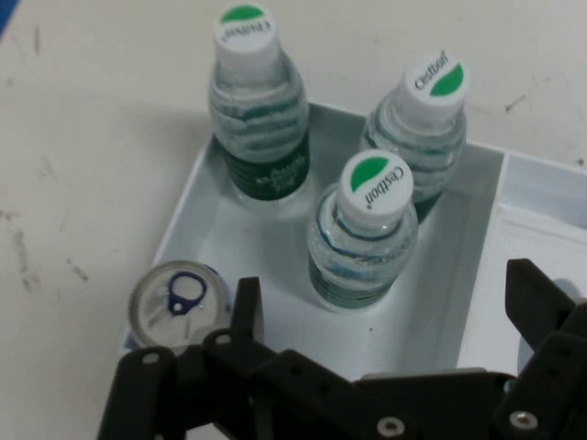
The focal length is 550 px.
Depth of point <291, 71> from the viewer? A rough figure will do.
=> About 30 centimetres from the camera.
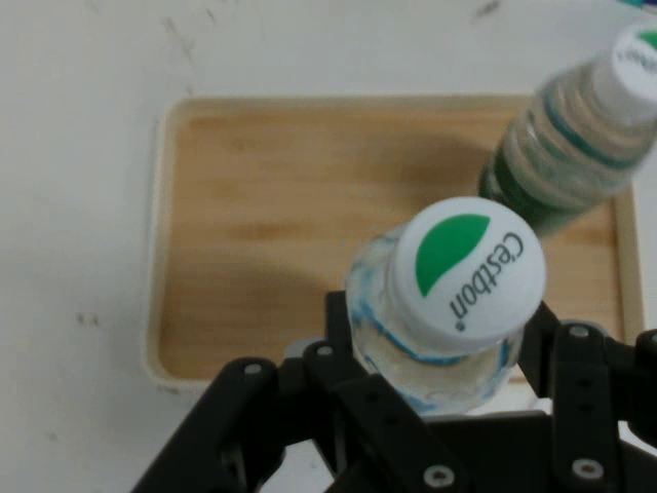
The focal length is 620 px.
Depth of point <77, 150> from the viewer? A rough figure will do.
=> About 42 centimetres from the camera.
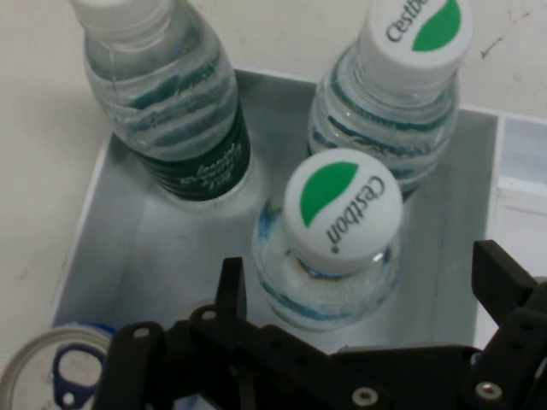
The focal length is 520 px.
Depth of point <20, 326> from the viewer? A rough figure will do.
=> About 32 centimetres from the camera.
